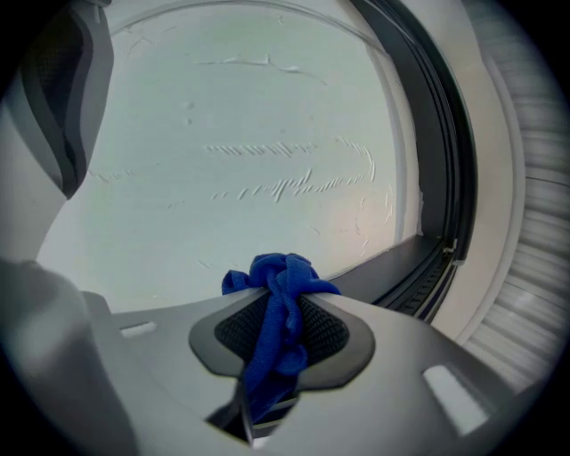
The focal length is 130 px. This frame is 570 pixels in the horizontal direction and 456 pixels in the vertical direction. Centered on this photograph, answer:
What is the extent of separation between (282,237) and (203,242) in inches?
2.77

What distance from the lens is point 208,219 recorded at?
3.98 inches

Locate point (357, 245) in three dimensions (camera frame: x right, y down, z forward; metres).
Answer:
(0.092, 0.027, 0.158)

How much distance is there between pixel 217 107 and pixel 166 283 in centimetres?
16.5

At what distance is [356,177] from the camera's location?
0.453 ft

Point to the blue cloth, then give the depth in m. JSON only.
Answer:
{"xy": [275, 297], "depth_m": 0.097}

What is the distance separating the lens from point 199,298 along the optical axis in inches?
4.31

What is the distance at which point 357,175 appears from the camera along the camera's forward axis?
13.8 cm

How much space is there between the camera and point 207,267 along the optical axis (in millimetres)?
107

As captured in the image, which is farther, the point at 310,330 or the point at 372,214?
the point at 372,214

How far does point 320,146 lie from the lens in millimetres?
118

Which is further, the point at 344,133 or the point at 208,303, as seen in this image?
the point at 344,133

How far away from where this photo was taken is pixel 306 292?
100 mm

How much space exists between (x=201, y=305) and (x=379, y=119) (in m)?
0.272

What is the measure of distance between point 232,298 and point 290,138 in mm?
136

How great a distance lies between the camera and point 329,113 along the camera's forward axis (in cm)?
11.3

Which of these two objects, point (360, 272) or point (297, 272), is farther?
point (360, 272)

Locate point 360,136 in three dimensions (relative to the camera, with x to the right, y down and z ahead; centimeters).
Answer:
(8.8, -10.3, 13.0)
